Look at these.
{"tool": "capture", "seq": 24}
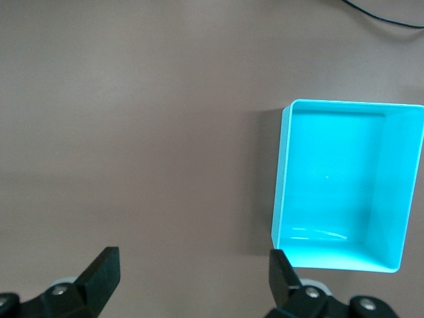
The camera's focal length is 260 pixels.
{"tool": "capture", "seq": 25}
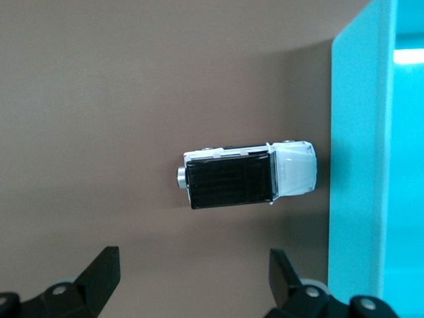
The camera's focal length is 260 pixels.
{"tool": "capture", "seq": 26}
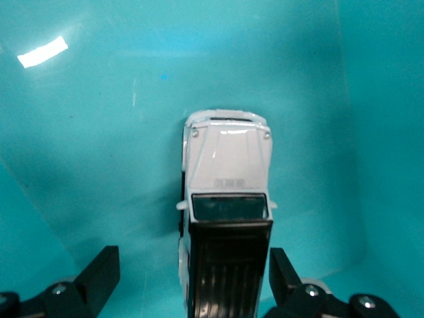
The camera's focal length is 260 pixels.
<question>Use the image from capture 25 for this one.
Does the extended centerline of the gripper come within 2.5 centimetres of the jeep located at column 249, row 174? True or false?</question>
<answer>false</answer>
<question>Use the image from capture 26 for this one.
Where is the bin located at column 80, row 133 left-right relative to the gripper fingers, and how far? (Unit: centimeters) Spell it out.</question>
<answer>left: seven centimetres</answer>
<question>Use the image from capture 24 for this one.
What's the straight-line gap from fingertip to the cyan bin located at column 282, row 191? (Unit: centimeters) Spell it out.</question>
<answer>thirty-five centimetres</answer>
